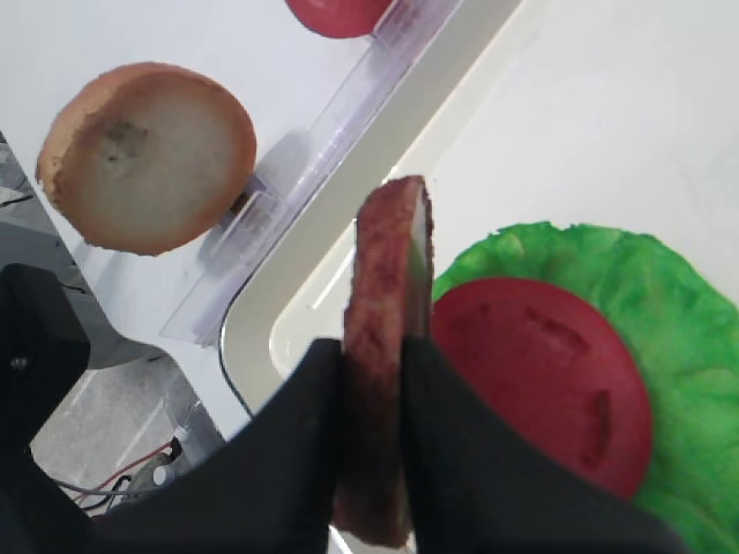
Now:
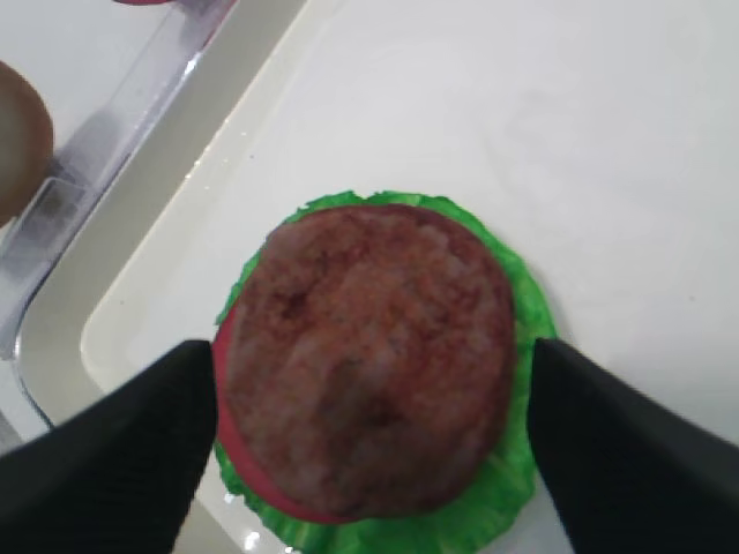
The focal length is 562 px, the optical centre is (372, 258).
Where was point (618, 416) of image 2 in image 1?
on the gripper
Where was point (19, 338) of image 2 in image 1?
[223, 332]
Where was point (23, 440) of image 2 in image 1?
[212, 421]
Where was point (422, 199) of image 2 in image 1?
[622, 235]
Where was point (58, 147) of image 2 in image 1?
[256, 164]
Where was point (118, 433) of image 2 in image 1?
on the gripper
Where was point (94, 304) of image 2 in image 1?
[282, 306]
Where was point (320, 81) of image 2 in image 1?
[508, 110]
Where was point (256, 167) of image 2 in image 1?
[439, 190]
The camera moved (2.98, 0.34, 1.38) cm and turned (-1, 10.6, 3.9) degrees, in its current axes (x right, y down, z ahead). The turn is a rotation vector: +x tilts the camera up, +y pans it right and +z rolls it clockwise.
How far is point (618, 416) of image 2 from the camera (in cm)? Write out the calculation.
Same point in image 1: it moves with the camera, so can't triangulate
Depth by eye ≈ 8.6 cm
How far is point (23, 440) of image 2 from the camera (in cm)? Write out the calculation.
Same point in image 1: (212, 421)
Lens distortion: small
With the camera's turn undone = (212, 421) rotated by (1, -10.6, -3.9) degrees = (106, 437)
Disparity in x = 106 − 23 = 83 px
Pixels from centre = 106 − 372 = -266 px
Depth = (focal length × move right − pixels from centre × move ahead) / disparity = (562 × 2.98 − (-266) × 1.38) / 83 = (1674.76 − (-367.08)) / 83 = 2041.84 / 83 = 24.6 cm
